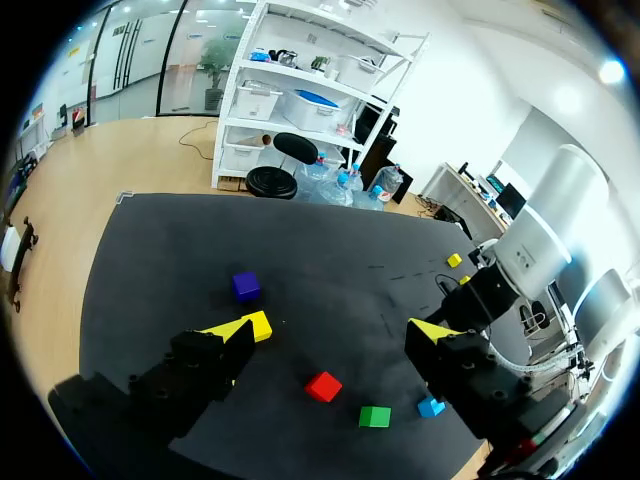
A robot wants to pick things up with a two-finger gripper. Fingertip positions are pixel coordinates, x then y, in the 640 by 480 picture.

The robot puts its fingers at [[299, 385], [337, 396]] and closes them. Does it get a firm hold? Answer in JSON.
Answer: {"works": true}

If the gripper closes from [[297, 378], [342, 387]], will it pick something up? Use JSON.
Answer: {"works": true}

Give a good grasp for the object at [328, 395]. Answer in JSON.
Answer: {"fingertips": [[304, 374], [334, 399]]}

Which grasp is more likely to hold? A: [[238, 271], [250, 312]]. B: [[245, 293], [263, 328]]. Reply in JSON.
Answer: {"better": "A", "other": "finger_hits_object"}

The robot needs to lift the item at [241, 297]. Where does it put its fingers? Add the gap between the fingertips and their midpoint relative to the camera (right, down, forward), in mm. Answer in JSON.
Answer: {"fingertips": [[226, 295], [262, 286]], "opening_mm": 55, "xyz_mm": [-119, 65, 273]}

